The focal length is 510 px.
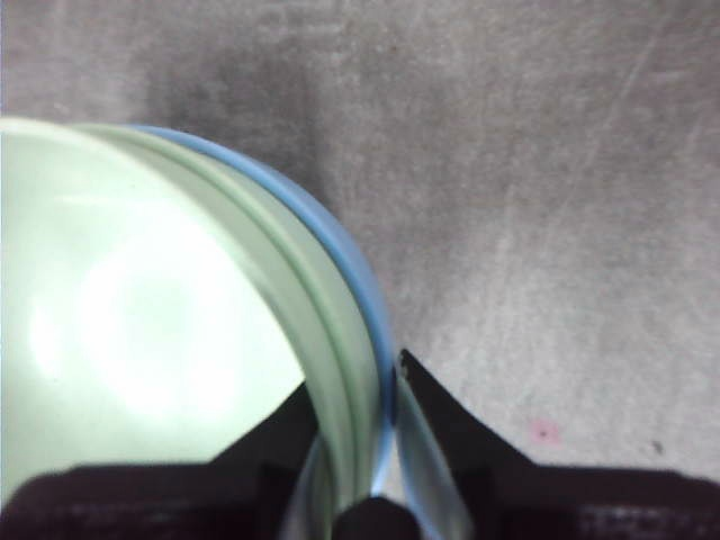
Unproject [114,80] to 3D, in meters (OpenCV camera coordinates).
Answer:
(-0.098, -0.073, 0.197)

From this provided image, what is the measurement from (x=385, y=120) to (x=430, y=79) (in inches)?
0.80

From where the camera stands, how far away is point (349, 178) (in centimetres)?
18.3

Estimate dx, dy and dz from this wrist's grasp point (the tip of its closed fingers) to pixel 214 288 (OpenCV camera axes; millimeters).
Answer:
(-49, -19, 27)

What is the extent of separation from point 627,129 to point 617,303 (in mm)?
56

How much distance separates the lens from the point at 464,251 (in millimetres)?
178

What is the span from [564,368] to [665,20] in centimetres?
11.6

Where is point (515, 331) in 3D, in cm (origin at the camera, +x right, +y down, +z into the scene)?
(5.1, 2.2, 17.7)

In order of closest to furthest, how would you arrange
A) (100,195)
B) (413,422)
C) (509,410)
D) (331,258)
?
(413,422)
(331,258)
(100,195)
(509,410)

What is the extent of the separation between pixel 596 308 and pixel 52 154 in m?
0.17

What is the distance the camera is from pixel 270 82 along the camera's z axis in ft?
0.61

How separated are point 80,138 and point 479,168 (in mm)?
119

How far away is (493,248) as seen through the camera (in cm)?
17.6

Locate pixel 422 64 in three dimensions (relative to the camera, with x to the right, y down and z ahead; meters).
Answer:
(0.018, -0.070, 0.174)

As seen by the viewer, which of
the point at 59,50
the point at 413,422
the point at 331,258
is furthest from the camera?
the point at 59,50

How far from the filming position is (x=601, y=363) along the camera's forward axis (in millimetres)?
173

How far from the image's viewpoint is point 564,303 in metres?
0.17

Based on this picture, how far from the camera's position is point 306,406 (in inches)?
3.91

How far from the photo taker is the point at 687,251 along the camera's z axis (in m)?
0.16

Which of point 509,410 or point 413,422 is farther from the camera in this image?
point 509,410

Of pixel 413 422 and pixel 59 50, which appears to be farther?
pixel 59 50

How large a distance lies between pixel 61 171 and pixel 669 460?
0.21 metres

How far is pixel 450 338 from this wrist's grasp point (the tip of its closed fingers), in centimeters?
5.6

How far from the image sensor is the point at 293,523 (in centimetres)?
7.6

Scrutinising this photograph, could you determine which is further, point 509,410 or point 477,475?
point 509,410

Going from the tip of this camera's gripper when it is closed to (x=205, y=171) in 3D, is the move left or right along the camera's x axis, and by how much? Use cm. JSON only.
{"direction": "left", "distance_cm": 3.5}

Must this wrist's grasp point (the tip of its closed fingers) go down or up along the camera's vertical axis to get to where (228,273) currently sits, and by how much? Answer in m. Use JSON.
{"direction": "up", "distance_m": 0.024}
